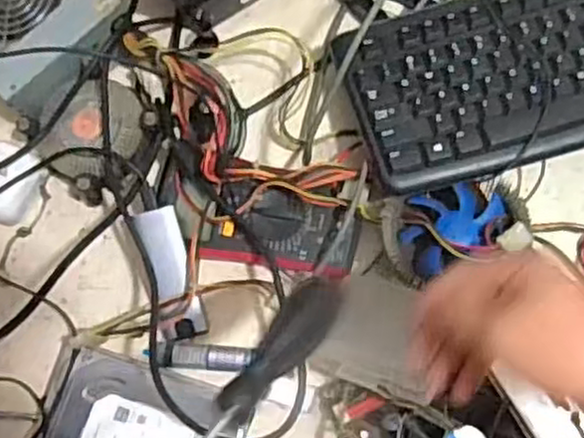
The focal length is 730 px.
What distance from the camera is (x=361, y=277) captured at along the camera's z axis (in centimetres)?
58.9

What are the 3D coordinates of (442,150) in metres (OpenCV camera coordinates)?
(0.113, -0.049, 0.556)

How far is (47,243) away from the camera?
25.03 inches

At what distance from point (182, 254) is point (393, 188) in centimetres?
17.5

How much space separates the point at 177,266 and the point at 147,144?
0.339 ft

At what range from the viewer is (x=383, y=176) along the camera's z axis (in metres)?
0.56

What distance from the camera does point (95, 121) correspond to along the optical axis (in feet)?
2.00

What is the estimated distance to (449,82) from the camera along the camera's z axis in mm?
577

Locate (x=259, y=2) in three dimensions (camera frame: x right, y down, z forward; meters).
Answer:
(-0.029, -0.187, 0.662)

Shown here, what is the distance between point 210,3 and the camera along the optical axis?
2.069 feet

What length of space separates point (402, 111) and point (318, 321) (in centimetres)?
22.6

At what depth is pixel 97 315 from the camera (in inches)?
23.99

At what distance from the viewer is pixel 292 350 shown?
0.40 meters

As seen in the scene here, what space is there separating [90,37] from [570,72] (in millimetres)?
378

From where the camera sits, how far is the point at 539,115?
0.56 meters

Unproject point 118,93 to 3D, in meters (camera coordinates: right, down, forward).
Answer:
(-0.144, -0.102, 0.621)

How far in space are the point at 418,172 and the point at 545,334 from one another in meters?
0.23

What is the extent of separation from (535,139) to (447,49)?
10.1 centimetres
